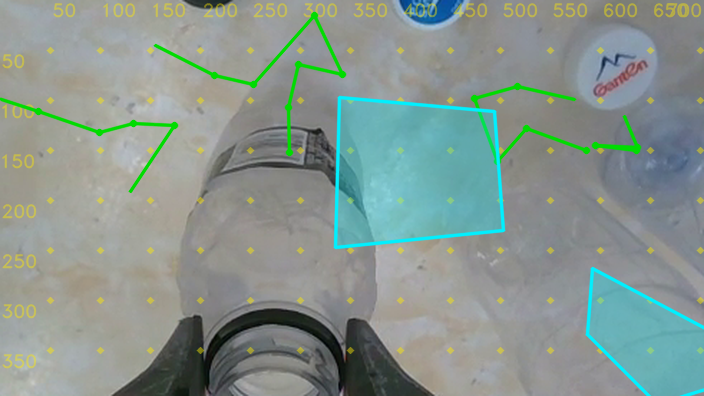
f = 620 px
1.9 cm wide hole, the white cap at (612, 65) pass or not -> No
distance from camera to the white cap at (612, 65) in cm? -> Roughly 23.4 cm from the viewpoint.
